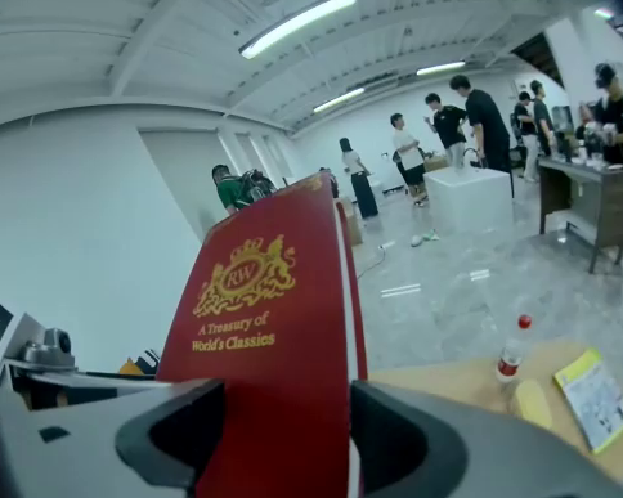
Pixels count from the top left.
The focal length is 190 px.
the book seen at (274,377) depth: 91 mm.
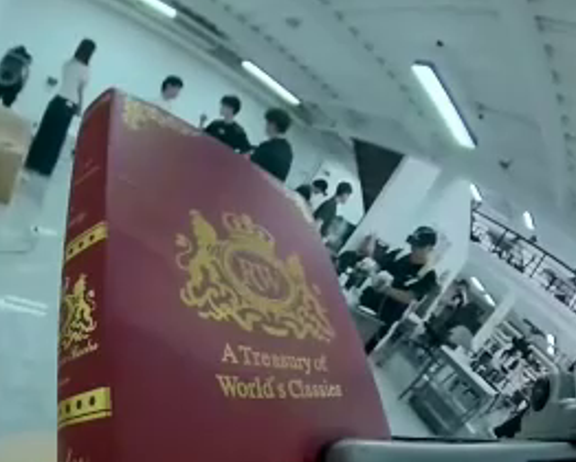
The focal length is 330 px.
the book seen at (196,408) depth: 81 mm.
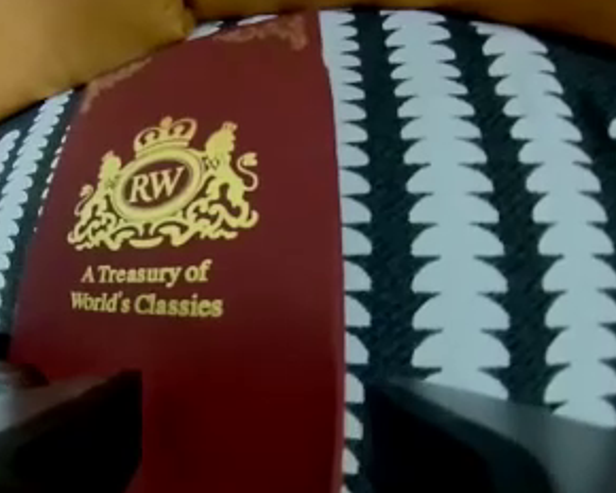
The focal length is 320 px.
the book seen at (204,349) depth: 106 mm.
